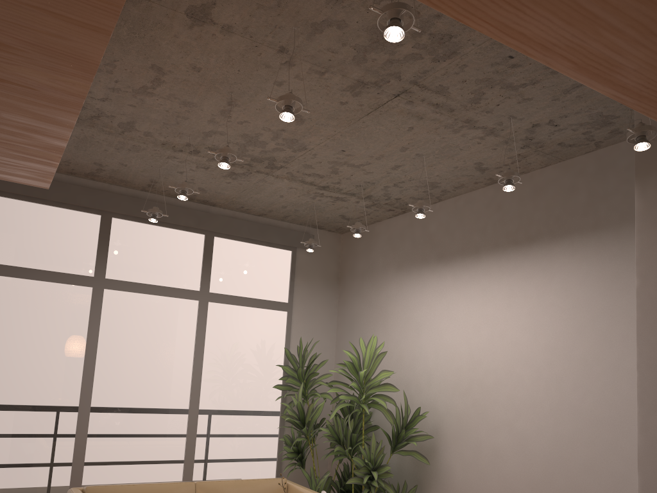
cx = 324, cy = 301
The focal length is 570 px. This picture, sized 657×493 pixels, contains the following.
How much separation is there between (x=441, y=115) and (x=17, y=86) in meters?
2.49

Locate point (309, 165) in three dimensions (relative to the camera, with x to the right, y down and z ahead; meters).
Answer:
(-0.12, -1.10, 4.59)

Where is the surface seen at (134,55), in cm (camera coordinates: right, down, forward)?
(-104, -135, 312)

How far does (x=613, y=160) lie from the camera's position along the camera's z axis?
12.6ft

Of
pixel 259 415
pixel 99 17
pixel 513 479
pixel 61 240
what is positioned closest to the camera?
pixel 99 17

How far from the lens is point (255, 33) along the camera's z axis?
284cm

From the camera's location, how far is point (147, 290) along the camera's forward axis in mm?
5502

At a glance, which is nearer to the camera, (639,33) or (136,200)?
(639,33)

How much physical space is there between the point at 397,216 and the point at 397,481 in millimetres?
2628

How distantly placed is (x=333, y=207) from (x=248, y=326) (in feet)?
5.06

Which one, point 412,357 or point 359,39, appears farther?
point 412,357

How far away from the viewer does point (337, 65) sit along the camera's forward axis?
10.1ft

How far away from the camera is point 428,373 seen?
5.17 meters

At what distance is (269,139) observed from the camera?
413 cm

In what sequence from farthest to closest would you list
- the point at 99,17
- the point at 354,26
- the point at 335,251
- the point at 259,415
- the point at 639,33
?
the point at 335,251
the point at 259,415
the point at 354,26
the point at 639,33
the point at 99,17

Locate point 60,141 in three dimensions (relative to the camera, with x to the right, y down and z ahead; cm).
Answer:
(-110, -67, 236)

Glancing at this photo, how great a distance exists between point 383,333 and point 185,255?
2.17 m

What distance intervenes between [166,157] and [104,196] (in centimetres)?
107

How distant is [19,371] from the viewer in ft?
16.1

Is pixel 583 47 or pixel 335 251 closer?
pixel 583 47

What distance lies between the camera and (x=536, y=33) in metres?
1.72

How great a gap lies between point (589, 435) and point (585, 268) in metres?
1.13

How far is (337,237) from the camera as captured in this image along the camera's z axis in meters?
6.71
